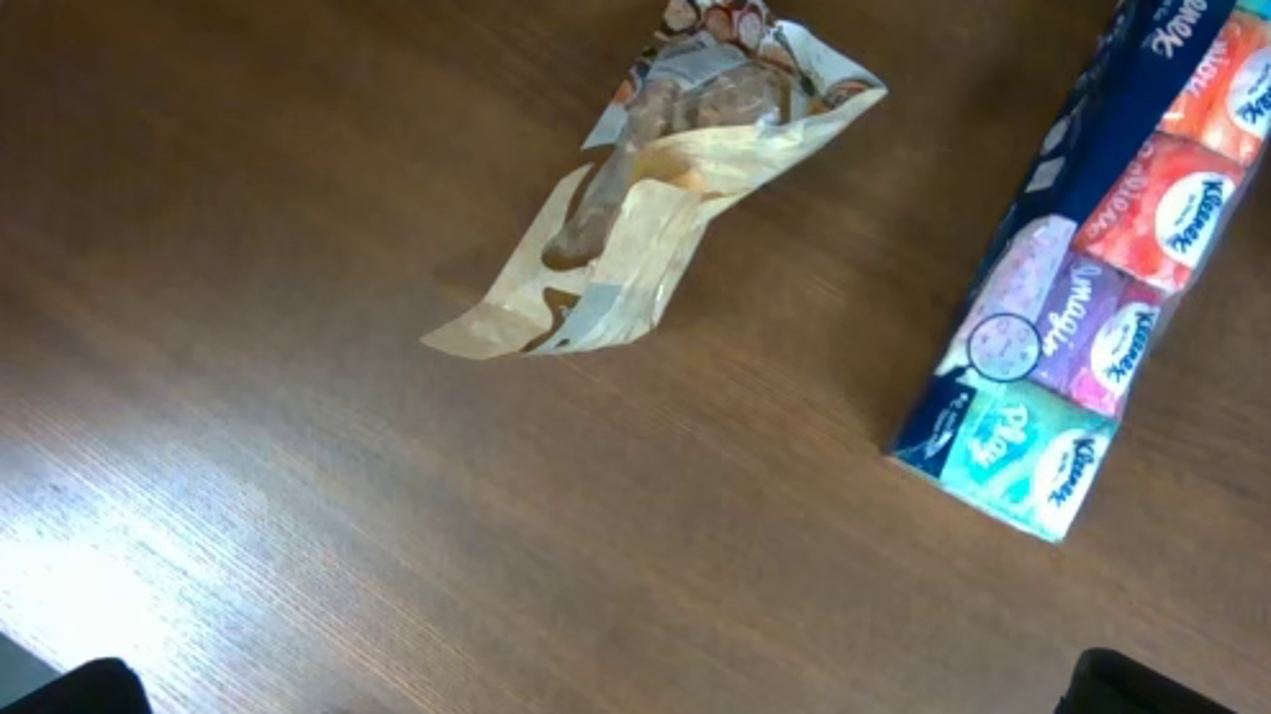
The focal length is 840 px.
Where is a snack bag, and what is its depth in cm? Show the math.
Position in the image: (738, 91)
Opposite edges: (561, 351), (789, 21)
Apparent span = √((789 - 561)² + (351 - 21)²) = 401 px
Actual span ≈ 16.6 cm
Distance from the camera = focal length × actual span / apparent span = 840 × 16.6 / 401 = 34.8 cm
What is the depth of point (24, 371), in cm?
45.1
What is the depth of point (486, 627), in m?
0.41
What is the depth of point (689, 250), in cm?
39.3
